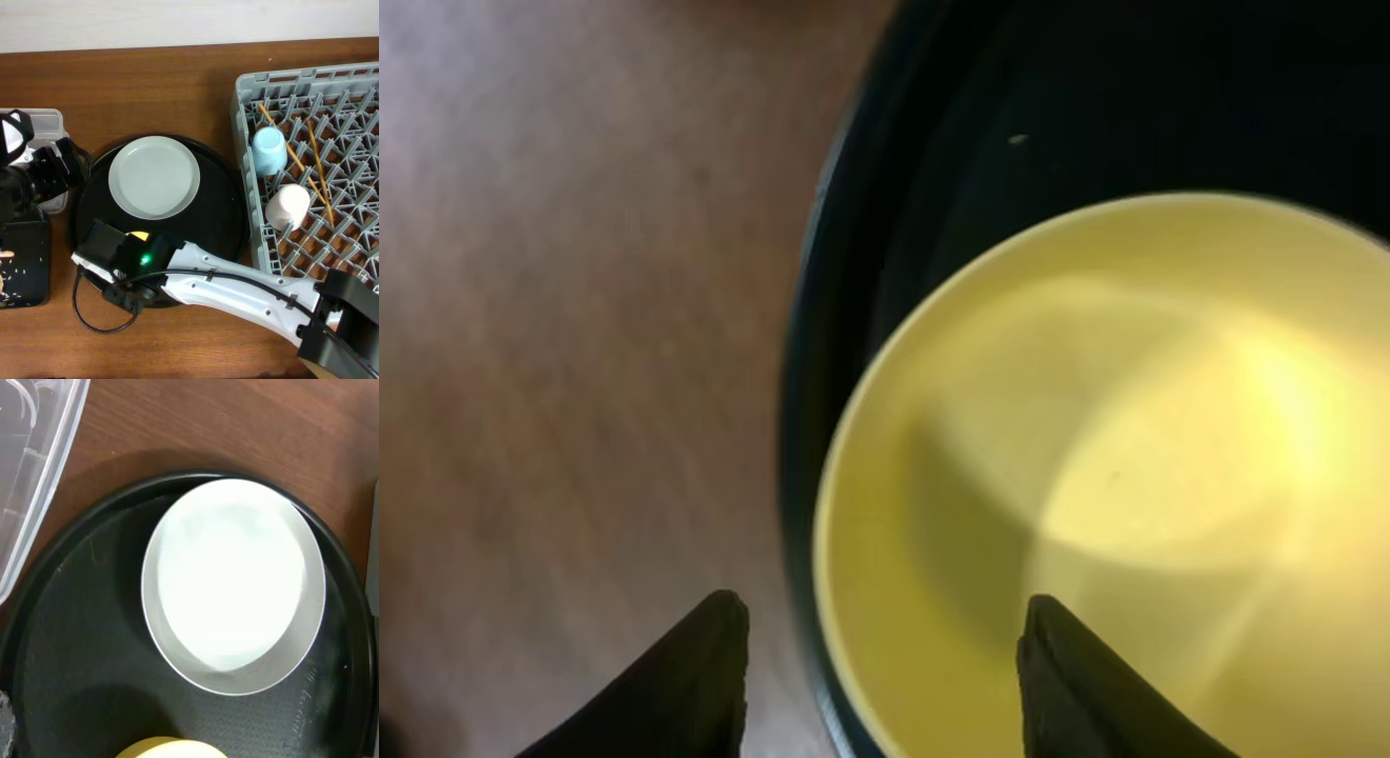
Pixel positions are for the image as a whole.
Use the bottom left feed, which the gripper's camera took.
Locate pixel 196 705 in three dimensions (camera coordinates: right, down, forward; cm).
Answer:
(0.7, 11.8, 33.1)

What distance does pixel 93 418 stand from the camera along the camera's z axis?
1.032 ft

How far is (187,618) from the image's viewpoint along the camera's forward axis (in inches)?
13.10

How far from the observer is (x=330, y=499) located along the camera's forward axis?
42.1 cm

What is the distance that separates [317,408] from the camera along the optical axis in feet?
1.39

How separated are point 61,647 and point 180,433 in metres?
0.21

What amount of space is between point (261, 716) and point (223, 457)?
246 millimetres

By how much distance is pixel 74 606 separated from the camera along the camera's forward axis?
0.29 m

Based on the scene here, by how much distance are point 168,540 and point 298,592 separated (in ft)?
0.47

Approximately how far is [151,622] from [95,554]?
0.07 meters

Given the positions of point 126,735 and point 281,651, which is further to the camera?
point 281,651

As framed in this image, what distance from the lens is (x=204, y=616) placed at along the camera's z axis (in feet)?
1.11

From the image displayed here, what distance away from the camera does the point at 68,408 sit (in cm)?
20.4

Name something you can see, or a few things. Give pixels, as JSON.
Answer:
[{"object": "clear tub", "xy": [26, 515]}]

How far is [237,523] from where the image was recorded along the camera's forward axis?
360mm

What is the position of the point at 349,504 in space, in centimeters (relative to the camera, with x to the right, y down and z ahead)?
(18.4, -7.3, 43.4)

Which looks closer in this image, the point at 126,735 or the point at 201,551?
the point at 126,735

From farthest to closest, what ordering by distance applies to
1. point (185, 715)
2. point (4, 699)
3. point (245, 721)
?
1. point (245, 721)
2. point (185, 715)
3. point (4, 699)
